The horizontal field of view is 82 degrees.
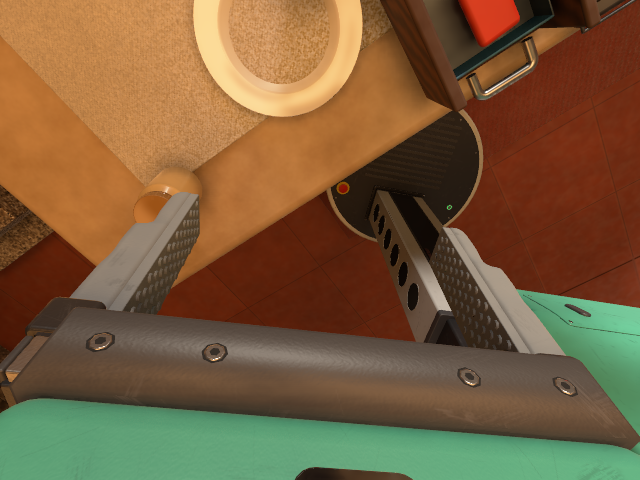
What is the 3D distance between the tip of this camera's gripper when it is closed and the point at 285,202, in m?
0.572

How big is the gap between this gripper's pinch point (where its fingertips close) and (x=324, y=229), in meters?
1.566

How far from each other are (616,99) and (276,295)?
172.0cm

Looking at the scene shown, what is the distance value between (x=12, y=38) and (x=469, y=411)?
78.7cm

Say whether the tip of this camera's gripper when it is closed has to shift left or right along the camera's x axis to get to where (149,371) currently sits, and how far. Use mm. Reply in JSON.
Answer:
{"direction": "left", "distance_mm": 30}

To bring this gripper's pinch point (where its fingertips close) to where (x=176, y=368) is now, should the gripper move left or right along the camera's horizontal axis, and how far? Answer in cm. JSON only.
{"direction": "left", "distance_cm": 2.6}

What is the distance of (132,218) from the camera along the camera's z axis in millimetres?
729

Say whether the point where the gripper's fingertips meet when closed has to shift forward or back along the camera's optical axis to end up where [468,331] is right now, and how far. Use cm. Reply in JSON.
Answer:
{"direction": "back", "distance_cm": 3.6}

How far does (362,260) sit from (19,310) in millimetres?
1749

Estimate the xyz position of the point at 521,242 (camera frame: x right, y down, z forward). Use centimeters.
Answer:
(99.4, 1.2, 181.9)

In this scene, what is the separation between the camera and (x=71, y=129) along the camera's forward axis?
64.3 cm

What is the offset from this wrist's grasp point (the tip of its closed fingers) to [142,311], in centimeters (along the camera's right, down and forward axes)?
(-5.2, 2.5, -5.8)

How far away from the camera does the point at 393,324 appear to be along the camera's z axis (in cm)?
203.6

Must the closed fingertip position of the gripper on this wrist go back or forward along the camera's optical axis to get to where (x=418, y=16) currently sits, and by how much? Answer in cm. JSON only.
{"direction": "forward", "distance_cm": 30.0}

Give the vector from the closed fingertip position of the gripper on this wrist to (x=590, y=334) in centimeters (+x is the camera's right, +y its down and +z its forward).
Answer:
(28.6, 10.4, 22.6)

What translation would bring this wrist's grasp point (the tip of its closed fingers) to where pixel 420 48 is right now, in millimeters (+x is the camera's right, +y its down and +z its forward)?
(138, -260, 345)

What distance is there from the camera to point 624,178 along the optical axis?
1.681 metres

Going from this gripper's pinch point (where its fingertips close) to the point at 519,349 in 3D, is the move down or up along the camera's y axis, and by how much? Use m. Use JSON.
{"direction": "down", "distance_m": 0.035}

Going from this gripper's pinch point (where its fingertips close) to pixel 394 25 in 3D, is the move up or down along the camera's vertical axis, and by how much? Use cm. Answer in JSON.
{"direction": "up", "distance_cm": 32.7}

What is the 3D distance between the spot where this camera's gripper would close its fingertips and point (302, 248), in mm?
1612
